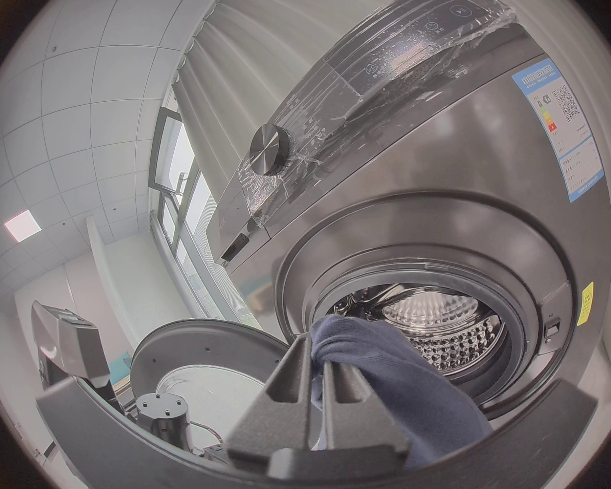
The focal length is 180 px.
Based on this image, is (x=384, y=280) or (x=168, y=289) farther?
(x=168, y=289)

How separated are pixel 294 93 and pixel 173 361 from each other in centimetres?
46.6

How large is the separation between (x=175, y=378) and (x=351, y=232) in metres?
0.418

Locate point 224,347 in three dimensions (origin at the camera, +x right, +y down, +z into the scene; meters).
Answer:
(-0.146, 0.186, 0.274)

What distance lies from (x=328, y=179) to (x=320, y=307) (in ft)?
0.573

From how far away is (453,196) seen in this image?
0.112 meters

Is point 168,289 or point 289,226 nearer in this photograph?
point 289,226

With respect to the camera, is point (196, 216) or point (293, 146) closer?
point (293, 146)

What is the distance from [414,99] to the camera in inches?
3.76

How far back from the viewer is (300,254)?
237 millimetres

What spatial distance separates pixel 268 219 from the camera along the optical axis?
0.757 feet

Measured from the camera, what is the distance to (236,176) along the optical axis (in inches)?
9.86

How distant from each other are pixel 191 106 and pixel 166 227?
2675 millimetres

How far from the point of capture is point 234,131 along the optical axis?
88.1 centimetres

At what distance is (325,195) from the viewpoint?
0.570 feet

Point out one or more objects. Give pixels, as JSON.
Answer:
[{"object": "ceiling panel", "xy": [23, 225]}]

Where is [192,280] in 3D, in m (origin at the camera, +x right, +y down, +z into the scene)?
(-2.114, 0.683, 2.943)

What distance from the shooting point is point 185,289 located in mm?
2989
